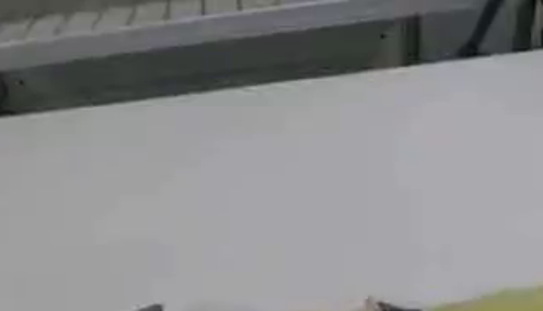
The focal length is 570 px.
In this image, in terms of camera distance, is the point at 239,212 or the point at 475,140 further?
the point at 475,140

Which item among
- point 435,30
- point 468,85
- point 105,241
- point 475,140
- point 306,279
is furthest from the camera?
point 435,30

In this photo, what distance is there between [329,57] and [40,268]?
3.445 ft

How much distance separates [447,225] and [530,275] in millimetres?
43

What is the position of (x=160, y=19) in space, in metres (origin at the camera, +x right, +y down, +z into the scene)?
(-0.173, -0.209, 0.878)

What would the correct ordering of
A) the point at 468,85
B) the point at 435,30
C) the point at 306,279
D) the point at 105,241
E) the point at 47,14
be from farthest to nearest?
the point at 435,30 > the point at 47,14 > the point at 468,85 > the point at 105,241 > the point at 306,279

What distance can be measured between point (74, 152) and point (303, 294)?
203 millimetres

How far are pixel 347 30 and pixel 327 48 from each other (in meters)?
0.058

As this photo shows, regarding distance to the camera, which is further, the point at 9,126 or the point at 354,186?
the point at 9,126

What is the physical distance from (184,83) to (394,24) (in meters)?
0.460

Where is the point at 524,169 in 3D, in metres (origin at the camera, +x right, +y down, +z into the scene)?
(0.133, 0.008, 0.308)

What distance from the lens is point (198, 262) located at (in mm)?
258

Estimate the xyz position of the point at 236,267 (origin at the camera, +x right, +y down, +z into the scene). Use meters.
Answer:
(-0.016, 0.050, 0.254)

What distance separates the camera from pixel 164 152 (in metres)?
0.357

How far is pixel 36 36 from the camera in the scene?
33.35 inches

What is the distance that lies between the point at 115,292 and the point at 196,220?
0.060 m

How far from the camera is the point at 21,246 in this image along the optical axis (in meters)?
0.278

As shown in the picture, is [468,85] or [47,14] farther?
[47,14]

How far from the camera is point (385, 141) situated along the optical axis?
346 millimetres

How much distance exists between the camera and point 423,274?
0.242 metres

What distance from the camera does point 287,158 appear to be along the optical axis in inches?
13.23

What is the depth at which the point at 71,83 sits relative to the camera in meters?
1.203

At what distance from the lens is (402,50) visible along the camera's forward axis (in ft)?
4.105
